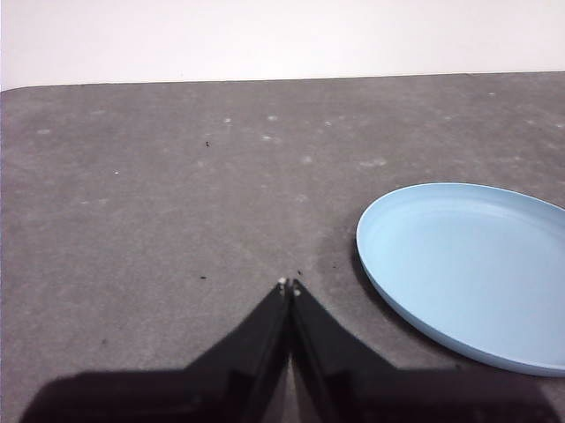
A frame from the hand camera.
Distance (point (515, 234), the plate at (468, 264)): 3in.
measured depth of the plate at (468, 264): 12in.
point (365, 154) rearward offset from point (453, 199): 5in.
distance camera to point (80, 215): 14in.
3D dist point (453, 199) to point (56, 14): 26in.
point (515, 234) depth from viewpoint: 14in.
camera depth of point (56, 14): 25in.
